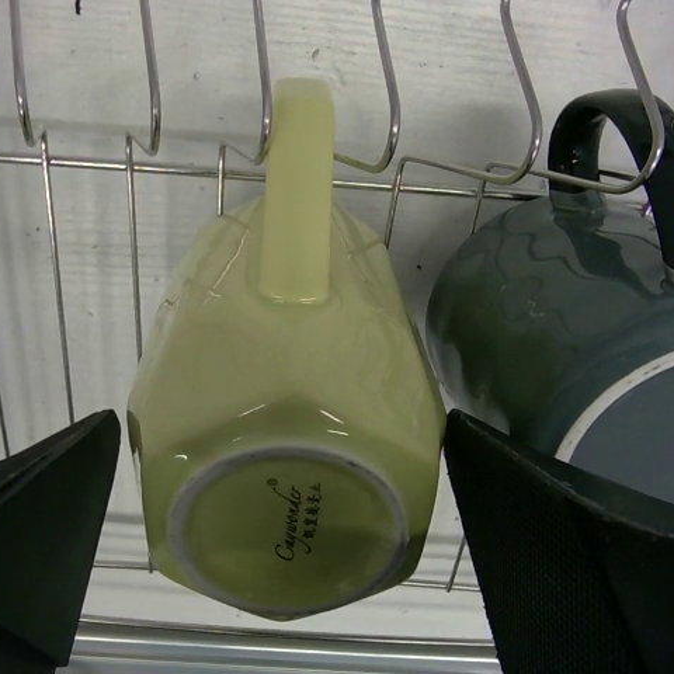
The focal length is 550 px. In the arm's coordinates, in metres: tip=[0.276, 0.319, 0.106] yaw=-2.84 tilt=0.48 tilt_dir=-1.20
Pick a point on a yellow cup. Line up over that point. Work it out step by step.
Yellow cup: pixel (292, 372)
Going straight down, the gripper lands at: (276, 412)
Gap right in the image ≈ 0.004 m
Gap up in the image ≈ 0.030 m
Image right, in the arm's axes = (cos(yaw), sin(yaw)) = (cos(-2.84), sin(-2.84)) = (-0.955, -0.297)
Image up, in the arm's axes = (-sin(yaw), cos(yaw)) = (0.297, -0.955)
Move = gap right * image right + gap up * image up = 0.004 * (-0.955, -0.297) + 0.030 * (0.297, -0.955) = (0.005, -0.030) m
Target = tip + move = (0.276, 0.319) + (0.005, -0.030) = (0.281, 0.289) m
Distance to move = sqrt(0.005^2 + (-0.030)^2) = 0.030 m
Lined up already (within 0.02 m)? 0.030 >= 0.02, so no
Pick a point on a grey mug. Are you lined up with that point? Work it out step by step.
Grey mug: pixel (545, 330)
Going straight down, the gripper lands at: (276, 412)
Gap right in the image ≈ 0.066 m
Gap up in the image ≈ 0.026 m
Image right, in the arm's axes = (cos(yaw), sin(yaw)) = (cos(-2.84), sin(-2.84)) = (-0.955, -0.297)
Image up, in the arm's axes = (-sin(yaw), cos(yaw)) = (0.297, -0.955)
Move = gap right * image right + gap up * image up = 0.066 * (-0.955, -0.297) + 0.026 * (0.297, -0.955) = (-0.055, -0.044) m
Target = tip + move = (0.276, 0.319) + (-0.055, -0.044) = (0.221, 0.275) m
Distance to move = sqrt((-0.055)^2 + (-0.044)^2) = 0.070 m
Lined up (within 0.02 m)? 0.070 >= 0.02, so no
